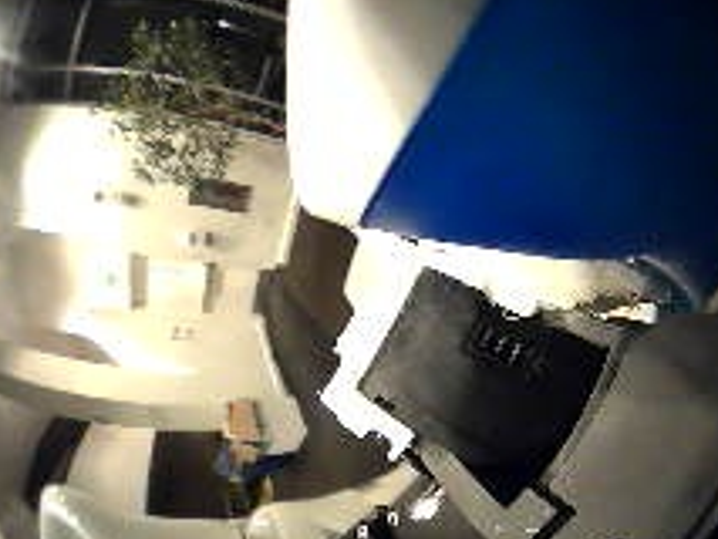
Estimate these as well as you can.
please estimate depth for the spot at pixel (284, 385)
283.5 cm
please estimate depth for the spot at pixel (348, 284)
148.5 cm
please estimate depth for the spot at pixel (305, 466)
230.2 cm
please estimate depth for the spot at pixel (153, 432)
269.4 cm
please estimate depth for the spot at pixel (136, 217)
216.3 cm
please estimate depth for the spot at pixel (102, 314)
228.0 cm
